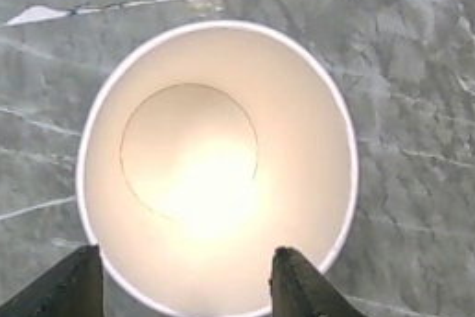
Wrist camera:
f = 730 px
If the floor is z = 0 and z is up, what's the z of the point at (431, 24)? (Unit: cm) 0.0 cm
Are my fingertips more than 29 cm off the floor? no
